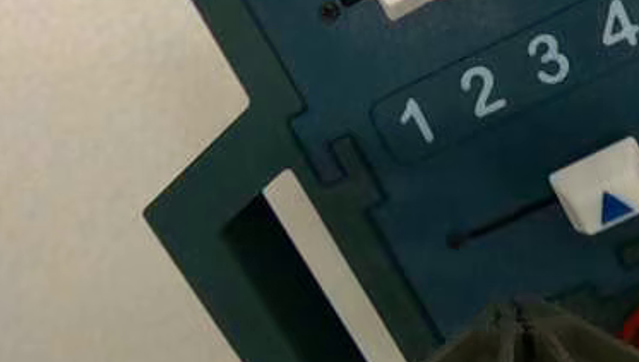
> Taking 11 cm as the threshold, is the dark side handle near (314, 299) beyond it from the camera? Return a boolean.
true
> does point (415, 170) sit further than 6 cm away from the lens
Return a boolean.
true
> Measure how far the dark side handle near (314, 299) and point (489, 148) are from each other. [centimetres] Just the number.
6.9
